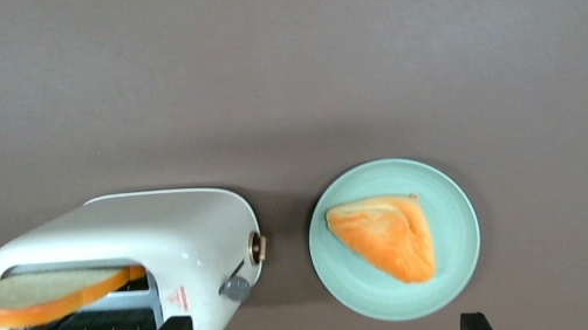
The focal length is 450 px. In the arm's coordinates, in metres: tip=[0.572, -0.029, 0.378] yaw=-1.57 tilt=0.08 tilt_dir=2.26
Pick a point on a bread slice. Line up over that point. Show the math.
Bread slice: pixel (384, 228)
Where the gripper would land: (372, 143)
Offset right in the picture ≈ 0.013 m
Offset up in the picture ≈ -0.089 m
Picture right, in the arm's axes = (cos(yaw), sin(yaw)) = (cos(-1.57), sin(-1.57)) = (0.001, -1.000)
Picture up, in the arm's axes = (-sin(yaw), cos(yaw)) = (1.000, 0.001)
Move = offset right × picture right + offset up × picture up = 0.013 × (0.001, -1.000) + (-0.089) × (1.000, 0.001) = (-0.089, -0.013) m
Goal = tip + move = (0.572, -0.029) + (-0.089, -0.013) = (0.483, -0.042) m
Distance to move = √((-0.089)² + (-0.013)²) = 0.090 m
Lined up before moving (within 0.02 m)? 0.090 ≥ 0.02, so no
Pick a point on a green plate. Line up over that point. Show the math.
Green plate: pixel (369, 290)
Where the gripper would land: (372, 143)
Offset right in the picture ≈ -0.007 m
Offset up in the picture ≈ -0.183 m
Picture right, in the arm's axes = (cos(yaw), sin(yaw)) = (cos(-1.57), sin(-1.57)) = (0.001, -1.000)
Picture up, in the arm's axes = (-sin(yaw), cos(yaw)) = (1.000, 0.001)
Move = offset right × picture right + offset up × picture up = -0.007 × (0.001, -1.000) + (-0.183) × (1.000, 0.001) = (-0.183, 0.007) m
Goal = tip + move = (0.572, -0.029) + (-0.183, 0.007) = (0.389, -0.022) m
Distance to move = √((-0.183)² + 0.007²) = 0.183 m
Lined up before moving (within 0.02 m)? 0.183 ≥ 0.02, so no
